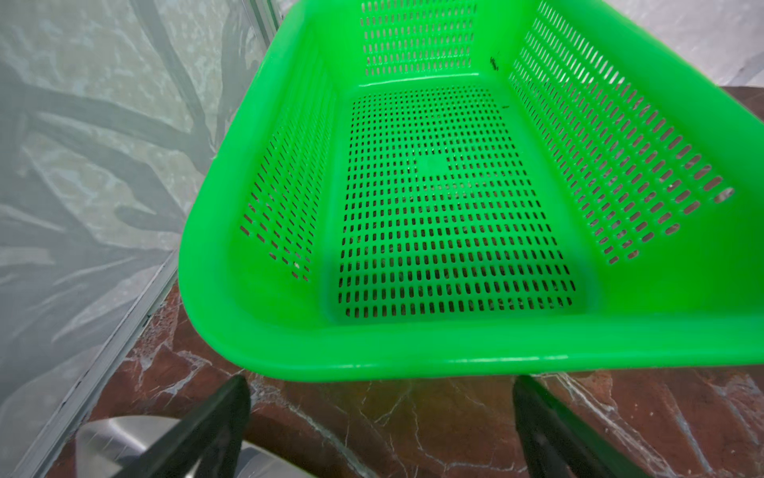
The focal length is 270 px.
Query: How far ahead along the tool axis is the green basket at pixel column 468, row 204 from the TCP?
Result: 15.6 centimetres
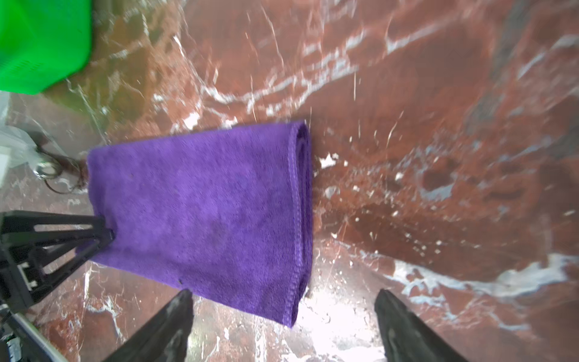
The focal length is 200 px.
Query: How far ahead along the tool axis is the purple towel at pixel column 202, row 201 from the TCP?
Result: 10.8 centimetres
